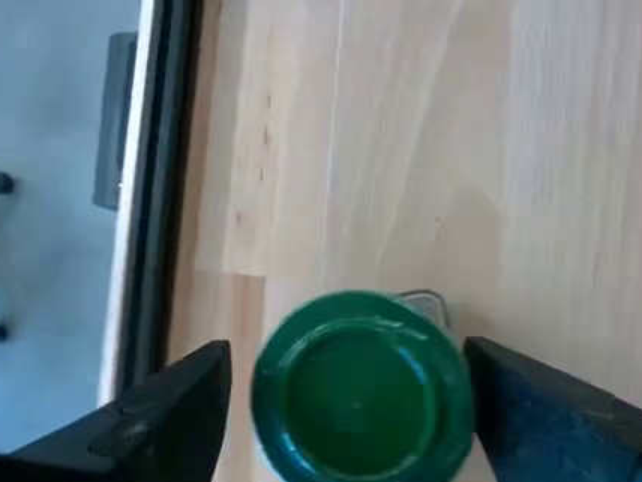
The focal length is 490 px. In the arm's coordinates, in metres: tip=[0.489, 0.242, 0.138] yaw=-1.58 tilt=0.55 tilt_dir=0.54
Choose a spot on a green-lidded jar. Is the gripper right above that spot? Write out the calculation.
Green-lidded jar: pixel (360, 394)
Where the gripper would land: (350, 359)
Gap right in the picture ≈ 0.006 m
Gap up in the picture ≈ -0.005 m
Picture right, in the arm's axes = (cos(yaw), sin(yaw)) = (cos(-1.58), sin(-1.58)) = (-0.009, -1.000)
Picture up, in the arm's axes = (-sin(yaw), cos(yaw)) = (1.000, -0.009)
Move = gap right × picture right + gap up × picture up = 0.006 × (-0.009, -1.000) + (-0.005) × (1.000, -0.009) = (-0.005, -0.006) m
New position = tip + move = (0.489, 0.242) + (-0.005, -0.006) = (0.484, 0.236) m
Length of the move = √((-0.005)² + (-0.006)²) = 0.008 m
Lined up (within 0.02 m)? 0.008 < 0.02, so yes
